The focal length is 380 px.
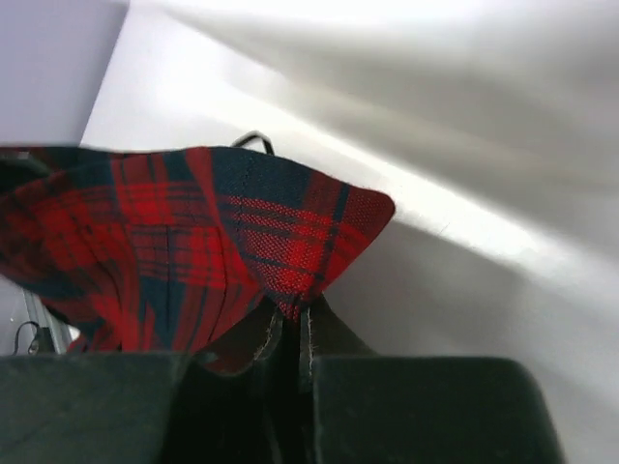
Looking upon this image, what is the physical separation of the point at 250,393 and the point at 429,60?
226 mm

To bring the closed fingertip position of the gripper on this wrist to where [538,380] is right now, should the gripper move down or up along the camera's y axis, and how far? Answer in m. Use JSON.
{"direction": "down", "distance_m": 0.042}

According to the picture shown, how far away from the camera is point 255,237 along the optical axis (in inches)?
5.12

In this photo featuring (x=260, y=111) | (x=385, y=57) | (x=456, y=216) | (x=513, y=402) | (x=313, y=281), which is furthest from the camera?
(x=260, y=111)

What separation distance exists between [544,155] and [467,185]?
3.6 centimetres

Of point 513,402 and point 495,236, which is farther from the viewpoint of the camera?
point 495,236

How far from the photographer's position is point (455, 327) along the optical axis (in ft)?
0.611

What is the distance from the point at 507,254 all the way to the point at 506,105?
0.074 m

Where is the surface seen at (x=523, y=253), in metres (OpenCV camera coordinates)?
(0.096, 0.009, 0.172)

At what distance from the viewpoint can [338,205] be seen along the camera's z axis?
127 mm

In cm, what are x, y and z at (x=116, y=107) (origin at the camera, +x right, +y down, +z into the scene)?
(-29.5, -19.3, 57.4)

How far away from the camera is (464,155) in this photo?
0.649ft

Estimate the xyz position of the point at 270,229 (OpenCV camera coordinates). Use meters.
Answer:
(-0.014, -0.002, 0.128)

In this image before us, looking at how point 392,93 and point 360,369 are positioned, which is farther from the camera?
point 392,93

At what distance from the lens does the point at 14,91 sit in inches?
23.62

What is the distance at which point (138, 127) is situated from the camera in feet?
1.647

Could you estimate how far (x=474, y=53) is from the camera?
0.204 metres

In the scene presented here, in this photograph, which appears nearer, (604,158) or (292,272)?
(292,272)

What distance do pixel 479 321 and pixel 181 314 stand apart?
0.583ft

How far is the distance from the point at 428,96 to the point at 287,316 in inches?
6.69

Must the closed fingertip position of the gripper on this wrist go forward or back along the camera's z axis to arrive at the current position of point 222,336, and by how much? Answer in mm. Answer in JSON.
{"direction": "back", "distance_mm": 61}

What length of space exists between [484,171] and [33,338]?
2.486ft

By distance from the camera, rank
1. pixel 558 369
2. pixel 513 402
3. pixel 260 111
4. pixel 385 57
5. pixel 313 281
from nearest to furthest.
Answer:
pixel 513 402 → pixel 313 281 → pixel 558 369 → pixel 385 57 → pixel 260 111

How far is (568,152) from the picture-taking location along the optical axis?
0.545ft

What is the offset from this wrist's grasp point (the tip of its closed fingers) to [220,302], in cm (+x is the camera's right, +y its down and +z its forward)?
(-5.0, 2.1, 8.1)

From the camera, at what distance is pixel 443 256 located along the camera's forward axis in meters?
0.196

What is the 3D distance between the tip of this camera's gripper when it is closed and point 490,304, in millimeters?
94
